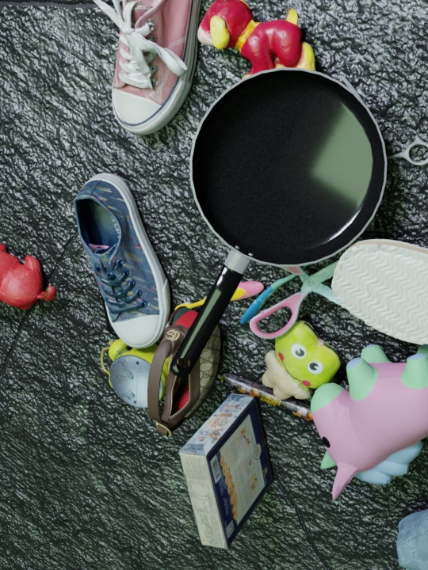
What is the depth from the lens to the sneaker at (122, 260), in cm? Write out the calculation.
Edge pixels: (95, 175), (153, 344)
Real size across the view ≈ 22.8 cm
Apparent size = sqrt((153 - 95)^2 + (344 - 175)^2) = 179 px
Focal length ≈ 730 px
Depth = focal length * real size / apparent size = 730 * 22.8 / 179 = 93.0 cm
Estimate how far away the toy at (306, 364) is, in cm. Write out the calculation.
Edge pixels: (275, 396), (329, 346)
Real size across the view ≈ 9.4 cm
Apparent size = sqrt((329 - 275)^2 + (396 - 346)^2) = 74 px
Depth = focal length * real size / apparent size = 730 * 9.4 / 74 = 92.7 cm
